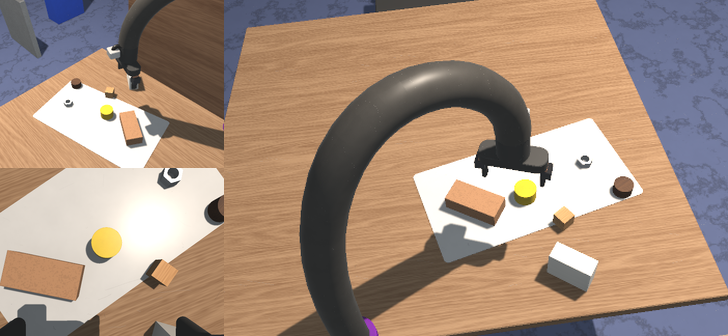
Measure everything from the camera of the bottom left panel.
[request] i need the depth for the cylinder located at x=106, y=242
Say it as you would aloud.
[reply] Twenty-five centimetres
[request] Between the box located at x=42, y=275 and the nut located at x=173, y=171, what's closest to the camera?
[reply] The box
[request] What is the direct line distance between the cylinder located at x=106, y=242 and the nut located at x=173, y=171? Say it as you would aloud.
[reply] Nineteen centimetres
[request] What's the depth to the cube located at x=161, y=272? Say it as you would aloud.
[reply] Twenty-six centimetres
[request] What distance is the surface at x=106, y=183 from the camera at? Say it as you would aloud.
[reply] Thirty centimetres
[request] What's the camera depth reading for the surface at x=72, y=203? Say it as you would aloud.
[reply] Twenty-nine centimetres
